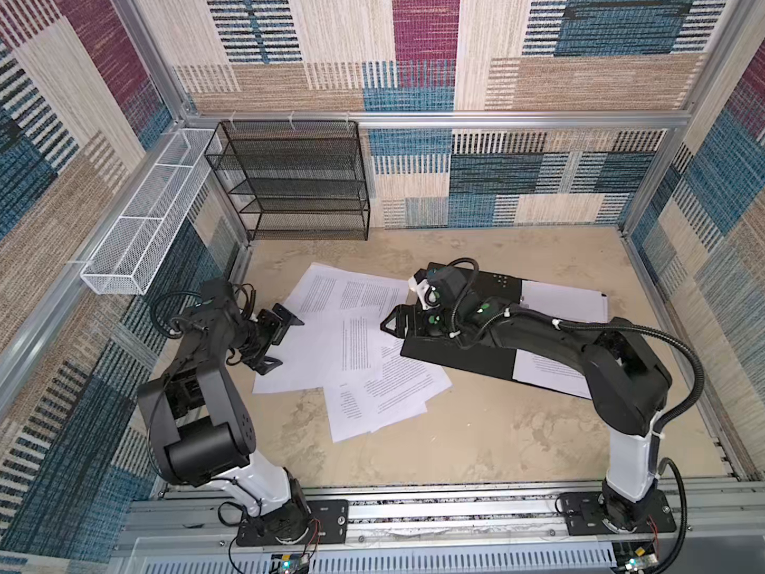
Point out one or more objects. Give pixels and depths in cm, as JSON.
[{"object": "black wire mesh file rack", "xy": [286, 179], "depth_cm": 112.3}, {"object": "white wire mesh tray", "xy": [189, 158], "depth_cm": 91.5}]
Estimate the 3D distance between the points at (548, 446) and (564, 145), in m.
0.74
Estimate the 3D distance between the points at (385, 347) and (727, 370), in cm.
77.0
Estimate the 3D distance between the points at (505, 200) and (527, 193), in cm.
6.8
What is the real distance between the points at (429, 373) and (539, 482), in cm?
32.0
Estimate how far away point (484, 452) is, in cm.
83.0
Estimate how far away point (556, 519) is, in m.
0.76
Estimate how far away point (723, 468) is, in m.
0.81
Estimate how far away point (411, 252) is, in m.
1.18
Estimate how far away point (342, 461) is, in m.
0.83
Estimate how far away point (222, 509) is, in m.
0.72
